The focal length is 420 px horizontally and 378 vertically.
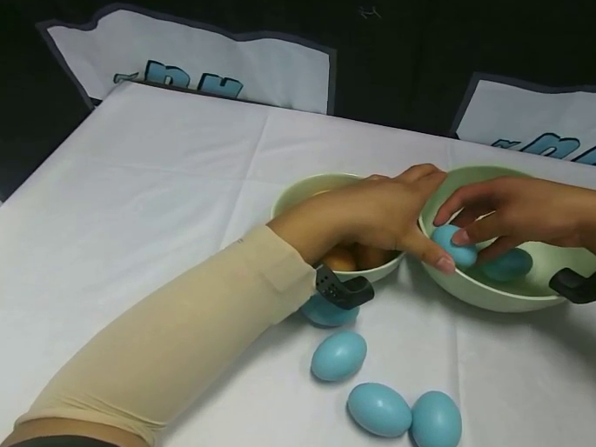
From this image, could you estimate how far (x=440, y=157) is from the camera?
628 mm

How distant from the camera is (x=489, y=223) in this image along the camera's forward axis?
389mm

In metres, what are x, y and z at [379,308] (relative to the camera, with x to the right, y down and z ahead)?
(0.089, 0.103, 0.452)

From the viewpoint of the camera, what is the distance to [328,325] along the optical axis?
42.1cm

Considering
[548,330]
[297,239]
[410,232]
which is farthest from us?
[548,330]

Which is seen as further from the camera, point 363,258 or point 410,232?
point 363,258

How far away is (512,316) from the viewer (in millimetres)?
445

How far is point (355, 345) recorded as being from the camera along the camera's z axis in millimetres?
393

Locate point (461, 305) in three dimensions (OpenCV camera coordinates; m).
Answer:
(0.183, 0.102, 0.452)

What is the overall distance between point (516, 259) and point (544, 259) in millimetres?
63

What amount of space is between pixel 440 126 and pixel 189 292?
1.584 feet

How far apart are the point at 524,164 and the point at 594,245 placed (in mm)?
328

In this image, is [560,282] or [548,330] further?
[548,330]

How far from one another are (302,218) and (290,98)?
0.380 m

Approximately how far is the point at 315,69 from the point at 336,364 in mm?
455

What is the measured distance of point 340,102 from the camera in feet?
2.136

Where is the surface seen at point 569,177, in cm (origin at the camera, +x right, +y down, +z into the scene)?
(42.7, -8.2, 63.3)

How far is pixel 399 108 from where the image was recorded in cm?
62.5

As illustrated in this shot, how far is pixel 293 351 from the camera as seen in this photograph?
417mm

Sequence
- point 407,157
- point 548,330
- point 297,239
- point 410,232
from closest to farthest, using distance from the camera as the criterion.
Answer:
point 297,239, point 410,232, point 548,330, point 407,157

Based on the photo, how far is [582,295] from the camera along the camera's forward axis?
1.160 feet

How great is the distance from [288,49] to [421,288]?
0.405 meters
